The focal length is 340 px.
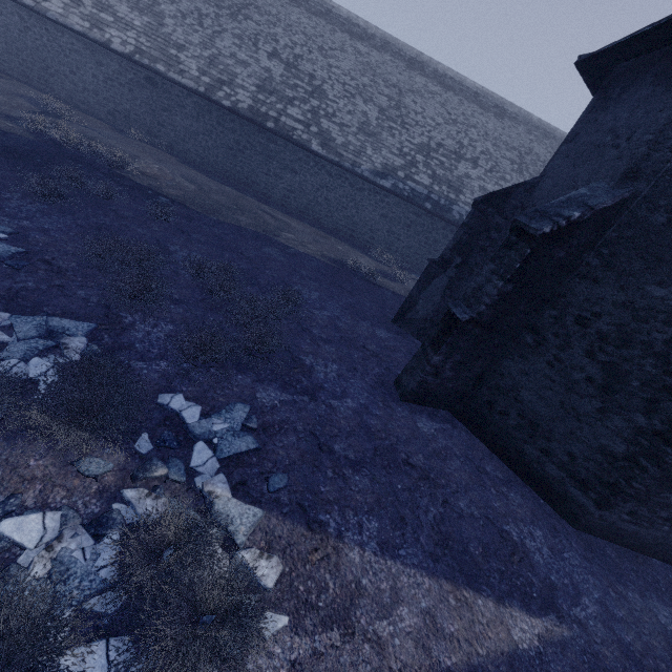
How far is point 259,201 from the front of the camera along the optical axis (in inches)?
611

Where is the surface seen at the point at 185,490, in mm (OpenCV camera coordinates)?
(-1768, 1818, 3943)

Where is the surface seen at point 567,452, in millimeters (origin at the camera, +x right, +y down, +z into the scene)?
(4299, 2154, 6238)

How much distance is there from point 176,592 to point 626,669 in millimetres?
5881

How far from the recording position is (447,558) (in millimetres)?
4684

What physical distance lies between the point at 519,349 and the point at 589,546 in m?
3.73

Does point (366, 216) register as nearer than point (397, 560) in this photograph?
No

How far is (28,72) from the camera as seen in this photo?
1494cm

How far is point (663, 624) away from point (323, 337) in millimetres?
7639

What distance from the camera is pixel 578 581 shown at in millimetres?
5324

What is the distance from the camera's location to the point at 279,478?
4.54m

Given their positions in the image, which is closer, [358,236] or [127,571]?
[127,571]

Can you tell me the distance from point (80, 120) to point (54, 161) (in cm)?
628

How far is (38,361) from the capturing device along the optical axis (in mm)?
4395

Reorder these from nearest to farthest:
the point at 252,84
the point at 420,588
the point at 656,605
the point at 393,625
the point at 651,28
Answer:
the point at 393,625
the point at 420,588
the point at 651,28
the point at 656,605
the point at 252,84

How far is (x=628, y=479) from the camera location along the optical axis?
18.6 ft

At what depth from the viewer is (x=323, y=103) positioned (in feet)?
51.9

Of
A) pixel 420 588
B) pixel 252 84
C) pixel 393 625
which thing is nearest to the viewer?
pixel 393 625

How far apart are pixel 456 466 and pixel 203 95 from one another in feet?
56.3

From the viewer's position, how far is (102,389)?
4.31 m

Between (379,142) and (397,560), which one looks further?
(379,142)

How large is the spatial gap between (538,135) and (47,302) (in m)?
23.3

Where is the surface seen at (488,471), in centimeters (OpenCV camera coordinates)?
(300, 267, 659)
